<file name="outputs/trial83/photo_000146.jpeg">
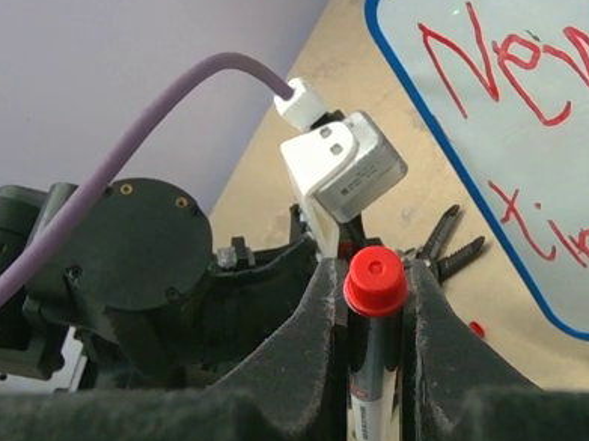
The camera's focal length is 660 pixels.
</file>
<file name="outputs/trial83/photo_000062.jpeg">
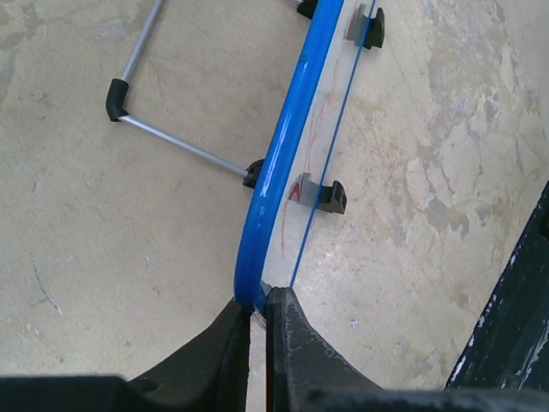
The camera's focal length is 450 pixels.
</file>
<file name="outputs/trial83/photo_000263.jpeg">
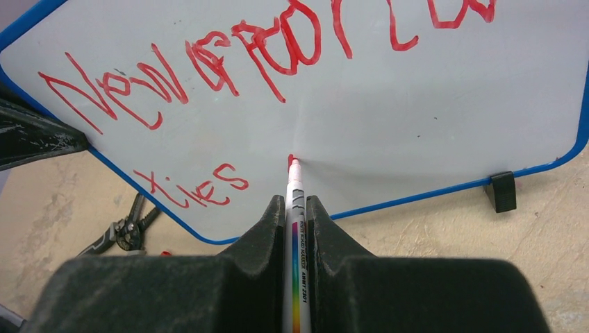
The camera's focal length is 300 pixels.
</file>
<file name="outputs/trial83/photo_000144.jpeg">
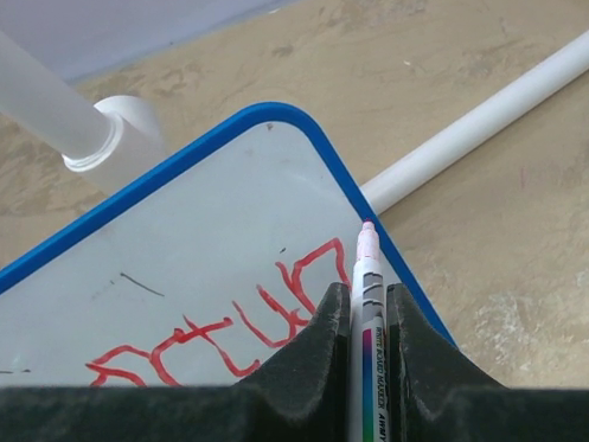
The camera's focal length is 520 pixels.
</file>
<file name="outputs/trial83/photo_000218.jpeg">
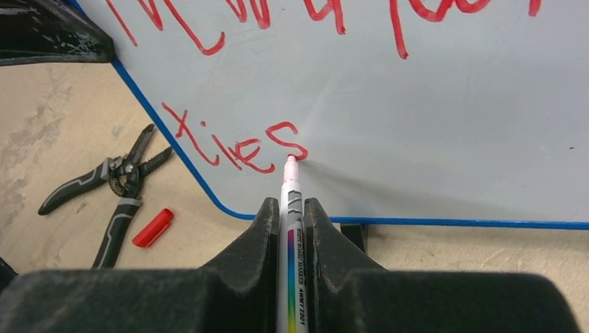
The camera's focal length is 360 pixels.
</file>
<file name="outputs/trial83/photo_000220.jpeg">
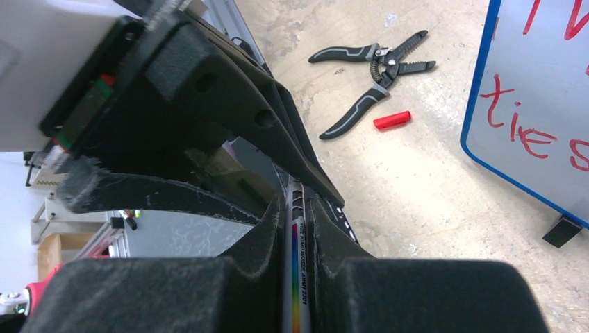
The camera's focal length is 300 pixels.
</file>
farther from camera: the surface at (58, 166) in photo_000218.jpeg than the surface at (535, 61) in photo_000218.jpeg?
Yes.
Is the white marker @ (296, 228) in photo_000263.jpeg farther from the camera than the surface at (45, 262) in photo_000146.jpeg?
No.
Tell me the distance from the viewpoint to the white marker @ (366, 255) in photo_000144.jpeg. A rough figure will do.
7 inches.
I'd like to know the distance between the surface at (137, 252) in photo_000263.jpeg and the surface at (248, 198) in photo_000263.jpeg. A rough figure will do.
8 inches.
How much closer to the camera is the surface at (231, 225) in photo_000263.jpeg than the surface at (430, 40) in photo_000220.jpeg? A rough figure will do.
3 inches.
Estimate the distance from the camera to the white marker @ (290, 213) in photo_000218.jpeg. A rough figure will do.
6 inches.
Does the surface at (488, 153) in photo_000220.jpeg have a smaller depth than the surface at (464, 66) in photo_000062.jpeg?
Yes.
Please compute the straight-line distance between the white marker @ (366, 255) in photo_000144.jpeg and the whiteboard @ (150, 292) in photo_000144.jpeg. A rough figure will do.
3 inches.
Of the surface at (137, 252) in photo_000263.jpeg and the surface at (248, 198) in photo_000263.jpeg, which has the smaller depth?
The surface at (248, 198) in photo_000263.jpeg.
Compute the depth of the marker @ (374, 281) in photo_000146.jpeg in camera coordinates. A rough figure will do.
4 inches.
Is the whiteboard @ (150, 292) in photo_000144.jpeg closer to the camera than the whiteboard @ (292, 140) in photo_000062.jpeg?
No.
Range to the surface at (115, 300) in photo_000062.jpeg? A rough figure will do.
11 inches.
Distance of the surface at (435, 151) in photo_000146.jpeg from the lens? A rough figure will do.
20 inches.
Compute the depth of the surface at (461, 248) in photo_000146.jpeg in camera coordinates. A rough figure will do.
17 inches.
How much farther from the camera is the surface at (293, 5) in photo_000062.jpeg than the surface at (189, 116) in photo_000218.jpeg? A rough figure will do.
6 inches.
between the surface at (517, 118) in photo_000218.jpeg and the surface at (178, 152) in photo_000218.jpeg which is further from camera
The surface at (178, 152) in photo_000218.jpeg.
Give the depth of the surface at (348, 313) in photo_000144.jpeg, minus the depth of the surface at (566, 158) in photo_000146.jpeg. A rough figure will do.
-5 inches.
